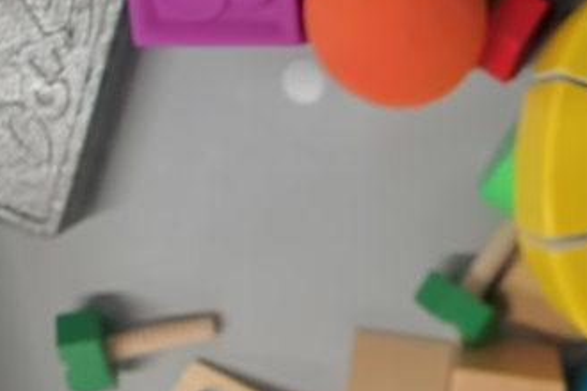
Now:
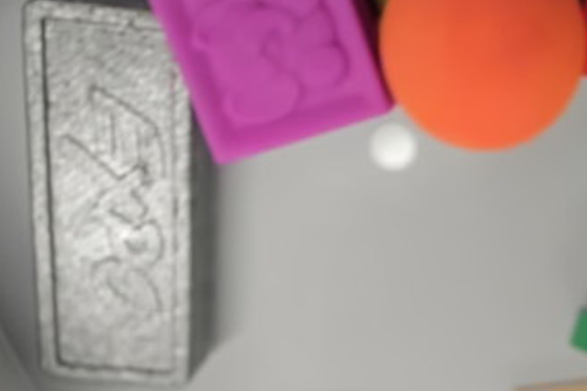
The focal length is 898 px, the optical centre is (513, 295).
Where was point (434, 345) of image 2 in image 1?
[294, 268]
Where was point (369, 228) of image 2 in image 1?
[262, 147]
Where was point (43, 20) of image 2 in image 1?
out of view
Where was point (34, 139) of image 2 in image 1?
out of view
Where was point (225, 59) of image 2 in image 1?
out of view
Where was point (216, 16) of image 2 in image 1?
out of view
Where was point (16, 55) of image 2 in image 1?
out of view
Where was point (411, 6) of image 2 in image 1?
out of view
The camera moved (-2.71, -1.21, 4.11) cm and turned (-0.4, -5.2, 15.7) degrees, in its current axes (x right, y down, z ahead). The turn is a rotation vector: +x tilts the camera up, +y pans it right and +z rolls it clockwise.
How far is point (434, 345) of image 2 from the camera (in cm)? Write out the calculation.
Same point in image 1: (294, 268)
Lens distortion: small
Without the rotation = (294, 268) rotated by (0.4, 5.2, -15.7) degrees = (378, 311)
Disparity in x = 378 - 434 = -56 px
Pixels from centre = 378 - 513 = -135 px
Depth = (focal length * move right - pixels from centre * move ahead) / disparity = (898 * (-2.71) - (-135) * 4.11) / (-56) = (-2433.58 - (-554.85)) / (-56) = -1878.73 / (-56) = 33.5 cm
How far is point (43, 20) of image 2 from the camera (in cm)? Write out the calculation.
Same point in image 1: out of view, so can't triangulate
Depth ≈ 26.7 cm
